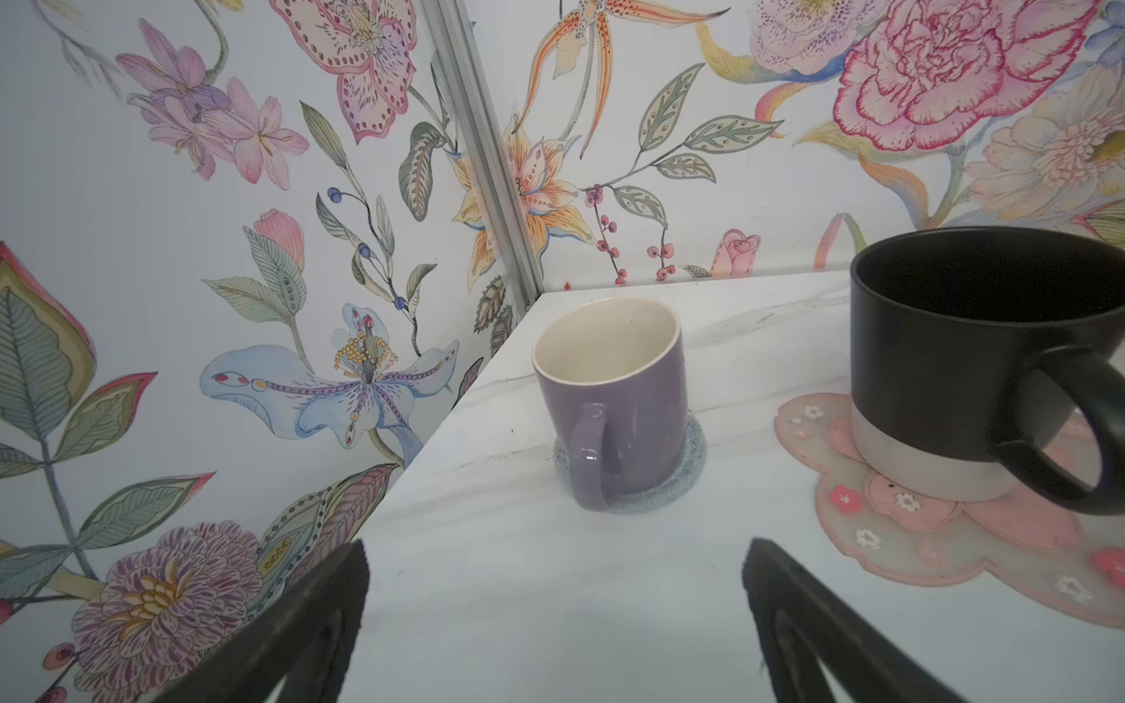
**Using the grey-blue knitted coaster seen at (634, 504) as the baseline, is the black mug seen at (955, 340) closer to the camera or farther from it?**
closer

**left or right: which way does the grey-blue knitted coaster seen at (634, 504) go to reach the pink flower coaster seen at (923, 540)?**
right

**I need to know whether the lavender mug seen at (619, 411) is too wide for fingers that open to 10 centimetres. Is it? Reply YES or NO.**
NO

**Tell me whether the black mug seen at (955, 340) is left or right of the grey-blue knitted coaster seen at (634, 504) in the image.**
right

